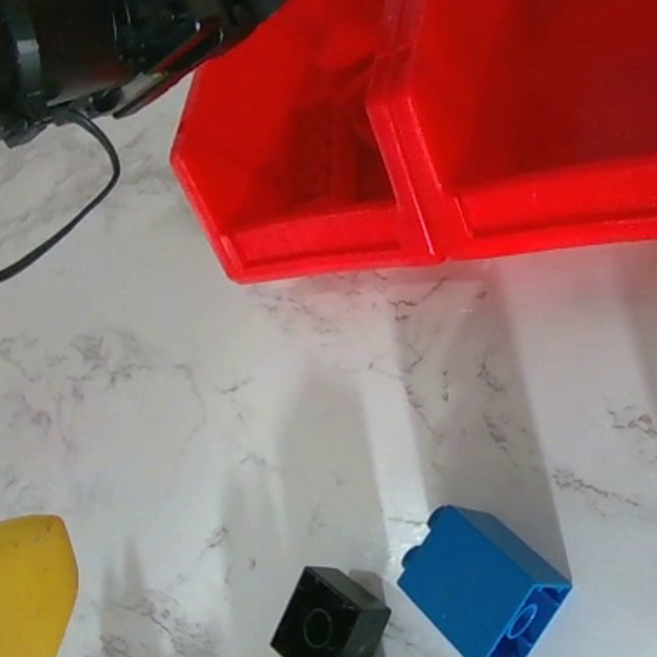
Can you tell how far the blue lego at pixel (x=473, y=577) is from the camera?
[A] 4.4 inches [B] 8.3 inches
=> B
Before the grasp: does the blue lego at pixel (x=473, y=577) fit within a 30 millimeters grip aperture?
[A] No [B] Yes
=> A
